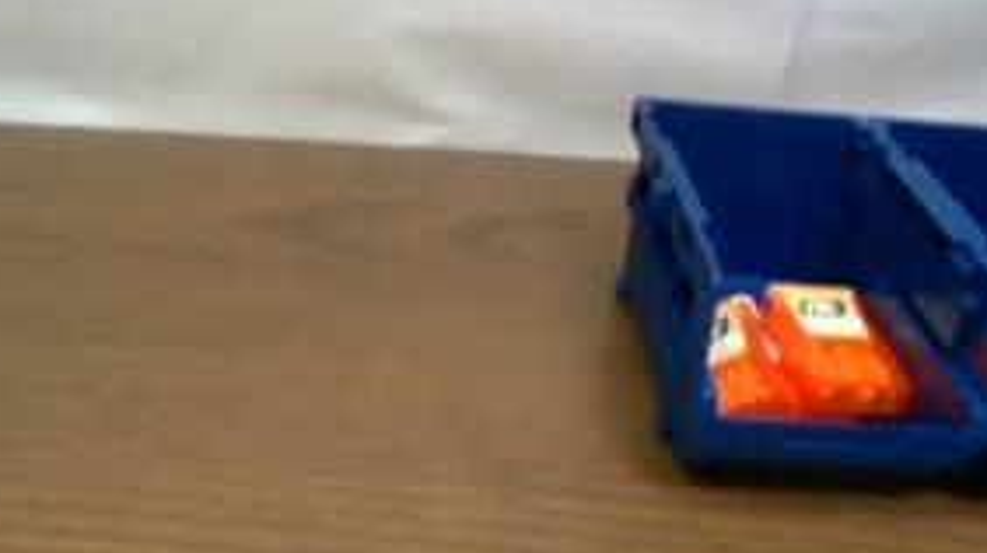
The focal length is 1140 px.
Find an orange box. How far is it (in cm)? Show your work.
Pixel: (841, 369)
Edge pixels: (780, 370), (876, 336)
Span in pixels = √((876 - 780)² + (370 - 336)²) = 102 px
Physical span ≈ 3.6 cm
Distance = focal length · physical span / span in pixels = 1140 · 3.6 / 102 = 40.2 cm
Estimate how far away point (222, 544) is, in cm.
34.8
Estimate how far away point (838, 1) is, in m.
0.562
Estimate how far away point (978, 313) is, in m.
0.366
